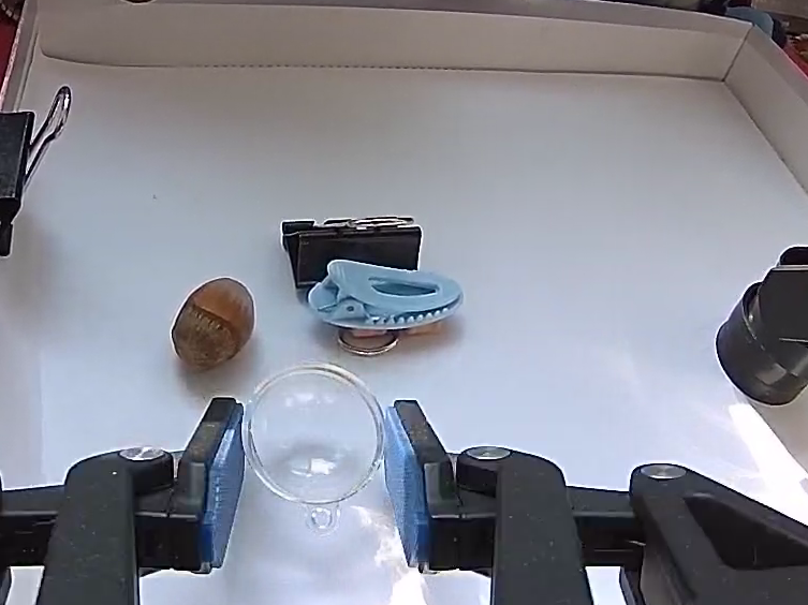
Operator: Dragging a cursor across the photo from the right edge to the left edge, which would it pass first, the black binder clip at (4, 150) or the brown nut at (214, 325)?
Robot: the brown nut
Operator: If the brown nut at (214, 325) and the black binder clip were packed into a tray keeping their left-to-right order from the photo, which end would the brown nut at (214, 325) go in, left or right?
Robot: right
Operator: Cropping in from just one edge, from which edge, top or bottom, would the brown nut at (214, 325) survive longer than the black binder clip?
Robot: top
